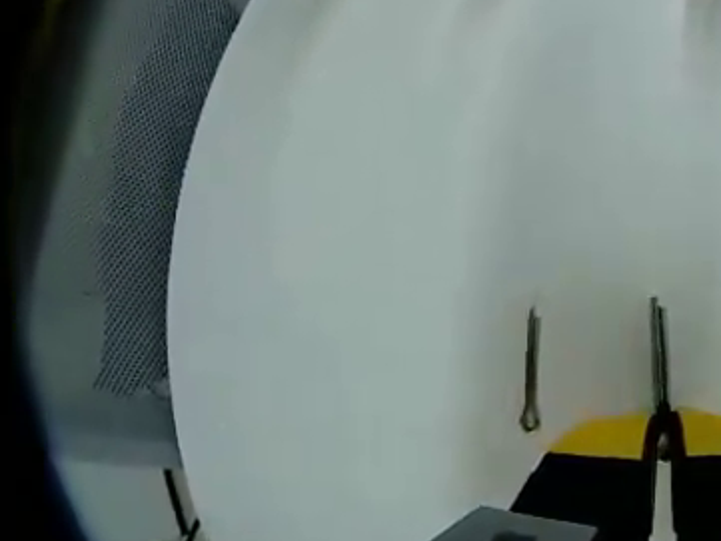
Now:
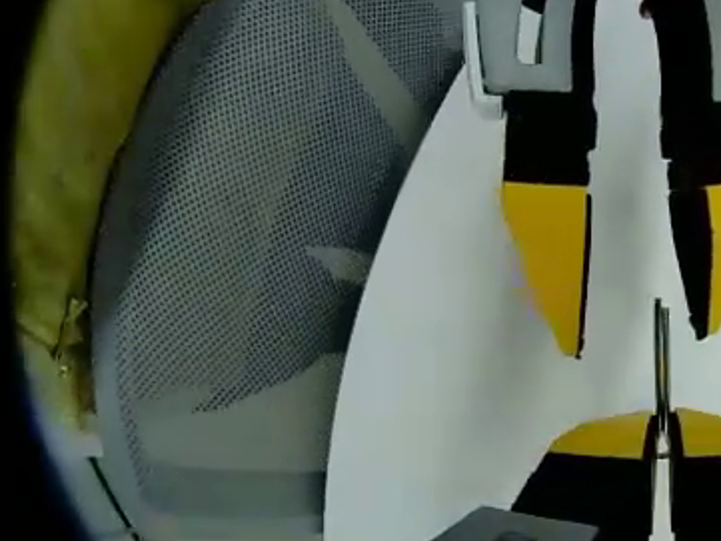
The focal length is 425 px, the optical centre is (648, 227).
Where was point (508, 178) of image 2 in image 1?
moved
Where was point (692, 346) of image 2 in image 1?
[470, 64]
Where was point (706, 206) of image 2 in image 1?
moved
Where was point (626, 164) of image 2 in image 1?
out of view
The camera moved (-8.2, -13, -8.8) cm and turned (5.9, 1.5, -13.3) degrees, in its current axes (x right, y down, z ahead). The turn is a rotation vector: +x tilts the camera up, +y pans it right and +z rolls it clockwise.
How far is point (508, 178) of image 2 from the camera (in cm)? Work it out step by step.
Match in image 1: it moved, so can't triangulate
Depth by eye ≈ 9.9 cm
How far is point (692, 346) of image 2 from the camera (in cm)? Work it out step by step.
Match in image 1: (470, 64)
Lens distortion: too large to triangulate
Depth by eye ≈ 23.6 cm
